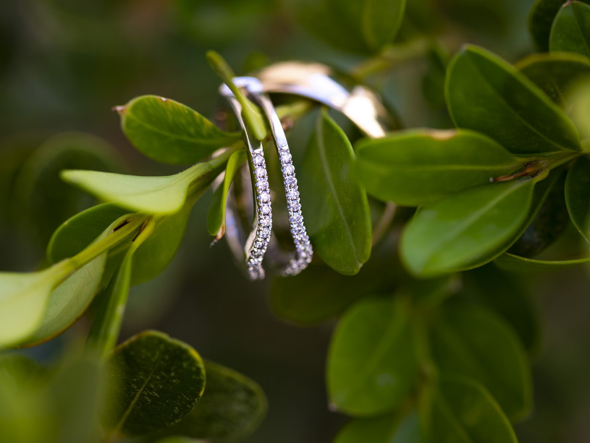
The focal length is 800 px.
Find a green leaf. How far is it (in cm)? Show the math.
Location: (429, 164)
Opposite edges: (356, 169), (525, 160)
Apparent size = sqrt((525 - 356)**2 + (169 - 160)**2) = 169 px
True size ~ 1.5 cm
Distance = focal length * true size / apparent size = 800 * 1.5 / 169 = 7.1 cm
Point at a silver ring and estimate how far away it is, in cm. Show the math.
Location: (288, 184)
Opposite edges: (256, 78), (300, 271)
Apparent size = sqrt((300 - 256)**2 + (271 - 78)**2) = 198 px
True size ~ 2.0 cm
Distance = focal length * true size / apparent size = 800 * 2.0 / 198 = 8.1 cm
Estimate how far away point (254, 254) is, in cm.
8.0
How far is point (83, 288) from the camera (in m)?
0.07
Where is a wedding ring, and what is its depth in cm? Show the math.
Location: (258, 198)
Opposite edges: (235, 82), (255, 278)
Apparent size = sqrt((255 - 235)**2 + (278 - 82)**2) = 197 px
True size ~ 1.9 cm
Distance = focal length * true size / apparent size = 800 * 1.9 / 197 = 7.7 cm
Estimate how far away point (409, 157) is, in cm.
6.9
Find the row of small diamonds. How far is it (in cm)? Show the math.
Location: (294, 216)
Opposite edges: (286, 145), (300, 271)
Apparent size = sqrt((300 - 286)**2 + (271 - 145)**2) = 127 px
True size ~ 1.3 cm
Distance = focal length * true size / apparent size = 800 * 1.3 / 127 = 8.2 cm
